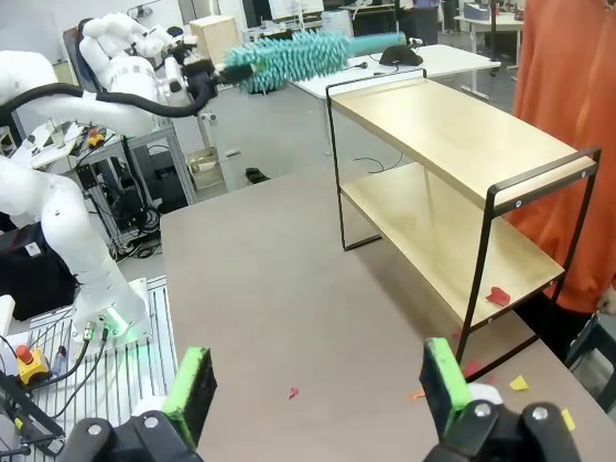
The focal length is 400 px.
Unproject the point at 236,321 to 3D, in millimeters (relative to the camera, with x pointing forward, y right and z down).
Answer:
(739, -136, 172)

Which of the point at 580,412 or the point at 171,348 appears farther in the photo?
the point at 171,348

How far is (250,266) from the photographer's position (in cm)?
86.4

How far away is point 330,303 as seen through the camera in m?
0.745

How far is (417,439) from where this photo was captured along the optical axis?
0.507 m

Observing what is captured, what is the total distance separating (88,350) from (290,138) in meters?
2.791

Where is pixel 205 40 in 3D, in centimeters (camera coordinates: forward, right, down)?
(217.8, -61.2, -115.8)

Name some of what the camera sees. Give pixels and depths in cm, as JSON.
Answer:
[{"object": "shelf", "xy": [442, 169], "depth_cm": 42.2}]

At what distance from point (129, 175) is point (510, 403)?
9.029 ft

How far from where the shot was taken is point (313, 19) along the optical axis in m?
5.045

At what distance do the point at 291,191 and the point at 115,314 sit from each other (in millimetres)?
567

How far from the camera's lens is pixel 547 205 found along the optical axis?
730 mm

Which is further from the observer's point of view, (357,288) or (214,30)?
(214,30)

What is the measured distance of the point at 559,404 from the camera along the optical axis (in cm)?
49.4

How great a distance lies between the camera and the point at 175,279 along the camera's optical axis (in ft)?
2.816

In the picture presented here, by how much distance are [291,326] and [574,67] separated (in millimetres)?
707

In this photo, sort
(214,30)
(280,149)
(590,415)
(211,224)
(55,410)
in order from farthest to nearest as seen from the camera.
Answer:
(280,149) > (214,30) > (211,224) > (55,410) > (590,415)

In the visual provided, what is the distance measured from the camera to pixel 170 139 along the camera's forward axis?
2197 mm
